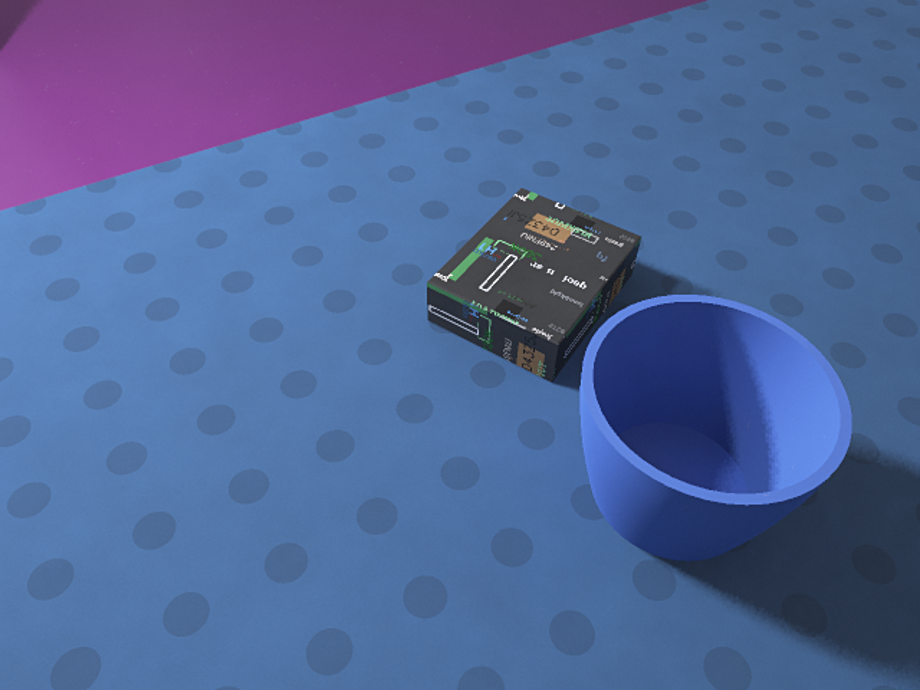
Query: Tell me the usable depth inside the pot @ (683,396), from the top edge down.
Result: 0.07 m.
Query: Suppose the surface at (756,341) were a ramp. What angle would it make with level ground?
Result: 84 degrees.
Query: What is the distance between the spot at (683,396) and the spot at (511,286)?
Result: 0.10 m.
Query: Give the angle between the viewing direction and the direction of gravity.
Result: 41 degrees.
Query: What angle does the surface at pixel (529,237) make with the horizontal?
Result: 0 degrees.
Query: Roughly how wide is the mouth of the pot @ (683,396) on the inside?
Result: 0.09 m.
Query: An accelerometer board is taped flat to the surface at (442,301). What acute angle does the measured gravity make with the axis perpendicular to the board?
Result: 90 degrees.
